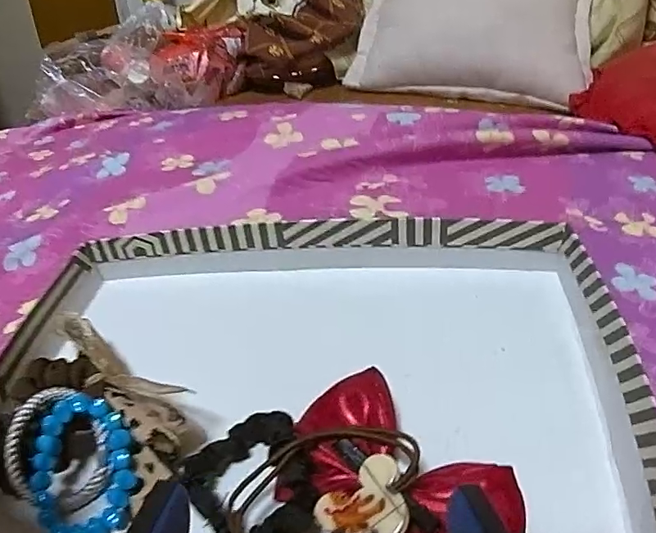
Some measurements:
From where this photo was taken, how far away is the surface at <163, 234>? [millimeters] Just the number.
321
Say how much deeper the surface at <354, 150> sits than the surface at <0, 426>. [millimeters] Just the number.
235
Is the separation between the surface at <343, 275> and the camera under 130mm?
no
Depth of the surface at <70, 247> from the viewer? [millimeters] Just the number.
397
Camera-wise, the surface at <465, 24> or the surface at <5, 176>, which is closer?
surface at <5, 176>
